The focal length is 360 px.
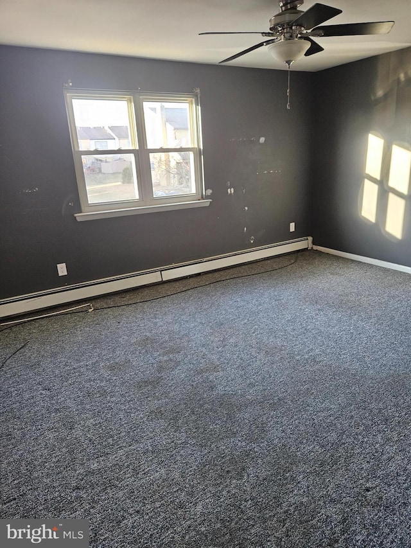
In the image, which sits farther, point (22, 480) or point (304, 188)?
point (304, 188)

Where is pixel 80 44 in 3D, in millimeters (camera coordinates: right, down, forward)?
(-1044, -1921, 2992)

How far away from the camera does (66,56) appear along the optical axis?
320cm

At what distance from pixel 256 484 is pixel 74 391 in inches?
50.5

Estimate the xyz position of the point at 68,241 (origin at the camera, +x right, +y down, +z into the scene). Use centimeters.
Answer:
(-137, -32, 357)

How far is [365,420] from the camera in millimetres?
1897

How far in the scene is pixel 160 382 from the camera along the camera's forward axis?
2322mm

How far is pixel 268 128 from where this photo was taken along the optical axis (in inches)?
178

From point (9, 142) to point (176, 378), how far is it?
2518 millimetres

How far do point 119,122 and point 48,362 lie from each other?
2431 millimetres

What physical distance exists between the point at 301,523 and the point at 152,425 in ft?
2.90

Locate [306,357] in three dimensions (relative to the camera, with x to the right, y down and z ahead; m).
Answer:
(0.71, 0.59, 2.52)

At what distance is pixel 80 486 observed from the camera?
62.8 inches

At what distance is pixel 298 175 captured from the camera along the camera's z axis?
4.94 metres

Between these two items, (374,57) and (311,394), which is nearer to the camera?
(311,394)

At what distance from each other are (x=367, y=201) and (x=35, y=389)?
13.3 feet

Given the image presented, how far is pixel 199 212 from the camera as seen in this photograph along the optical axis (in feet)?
14.0

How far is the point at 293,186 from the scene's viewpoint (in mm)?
4934

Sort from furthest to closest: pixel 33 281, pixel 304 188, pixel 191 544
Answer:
1. pixel 304 188
2. pixel 33 281
3. pixel 191 544

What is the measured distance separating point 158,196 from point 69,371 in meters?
2.18

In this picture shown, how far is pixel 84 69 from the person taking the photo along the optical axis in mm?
3299

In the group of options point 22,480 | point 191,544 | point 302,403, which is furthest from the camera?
point 302,403

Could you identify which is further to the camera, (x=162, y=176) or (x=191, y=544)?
(x=162, y=176)
